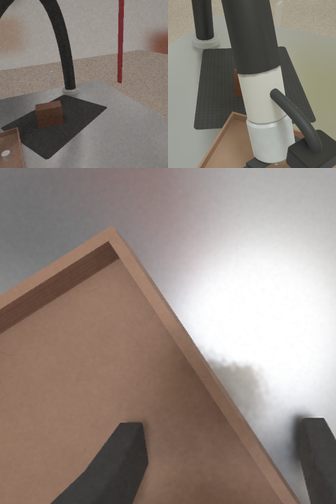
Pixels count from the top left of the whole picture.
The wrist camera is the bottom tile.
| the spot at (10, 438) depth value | 15.7 centimetres |
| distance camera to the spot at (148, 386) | 14.7 centimetres |
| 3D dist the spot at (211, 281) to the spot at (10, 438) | 10.6 centimetres |
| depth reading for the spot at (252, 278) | 14.5 centimetres |
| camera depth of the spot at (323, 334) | 13.7 centimetres |
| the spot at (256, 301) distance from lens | 14.4 centimetres |
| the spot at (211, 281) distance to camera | 14.9 centimetres |
